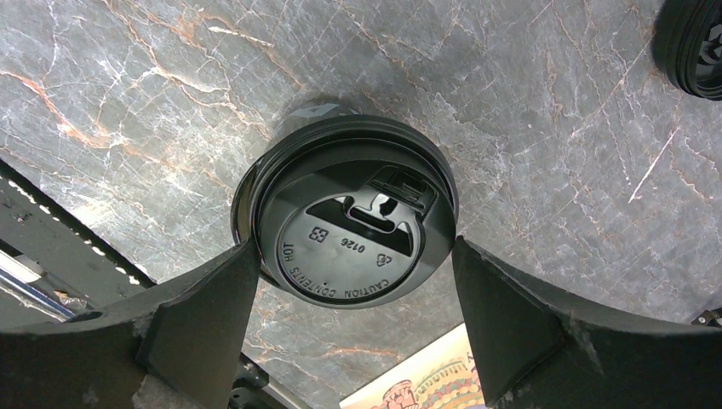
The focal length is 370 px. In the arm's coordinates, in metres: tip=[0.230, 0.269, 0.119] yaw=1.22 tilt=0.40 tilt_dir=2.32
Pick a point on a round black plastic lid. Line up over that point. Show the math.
Round black plastic lid: pixel (346, 221)
Where the gripper would land: (355, 247)
Gap right in the image ≈ -0.004 m
Gap up in the image ≈ 0.013 m
Image right, in the arm's axes = (cos(yaw), sin(yaw)) = (cos(1.22), sin(1.22)) = (0.344, 0.939)
Image up, in the arm's axes = (-sin(yaw), cos(yaw)) = (-0.939, 0.344)
Move = gap right × image right + gap up × image up = -0.004 × (0.344, 0.939) + 0.013 × (-0.939, 0.344) = (-0.014, 0.001) m
Goal = tip + move = (0.230, 0.269) + (-0.014, 0.001) = (0.216, 0.270) m
Distance to move = √((-0.014)² + 0.001²) = 0.014 m
Lined up to begin with (within 0.02 m)? 0.014 < 0.02, so yes
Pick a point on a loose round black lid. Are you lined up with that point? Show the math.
Loose round black lid: pixel (690, 47)
Where the gripper would land: (355, 247)
Gap right in the image ≈ 0.215 m
Gap up in the image ≈ 0.061 m
Image right, in the arm's axes = (cos(yaw), sin(yaw)) = (cos(1.22), sin(1.22)) = (0.344, 0.939)
Image up, in the arm's axes = (-sin(yaw), cos(yaw)) = (-0.939, 0.344)
Move = gap right × image right + gap up × image up = 0.215 × (0.344, 0.939) + 0.061 × (-0.939, 0.344) = (0.017, 0.223) m
Goal = tip + move = (0.230, 0.269) + (0.017, 0.223) = (0.247, 0.492) m
Distance to move = √(0.017² + 0.223²) = 0.224 m
Lined up (within 0.02 m)? 0.224 ≥ 0.02, so no
